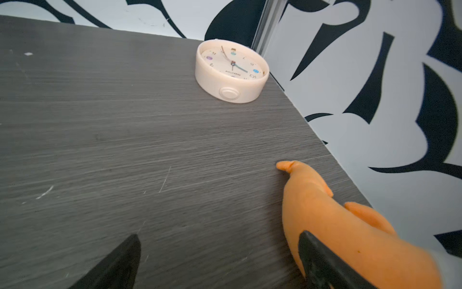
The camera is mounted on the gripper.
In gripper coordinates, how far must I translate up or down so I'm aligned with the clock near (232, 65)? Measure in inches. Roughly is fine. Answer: The up/down offset of the clock near (232, 65) from the tool axis, in the gripper frame, is 3 in up.
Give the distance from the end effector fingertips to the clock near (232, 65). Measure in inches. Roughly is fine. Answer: The clock near (232, 65) sits 10 in from the gripper's fingertips.
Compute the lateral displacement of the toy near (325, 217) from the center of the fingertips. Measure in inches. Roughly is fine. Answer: Centering the tool tip on the toy near (325, 217) calls for a sideways translation of 3 in right.
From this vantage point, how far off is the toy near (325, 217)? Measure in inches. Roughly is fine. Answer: The distance between the camera and the toy near (325, 217) comes out to 4 in.
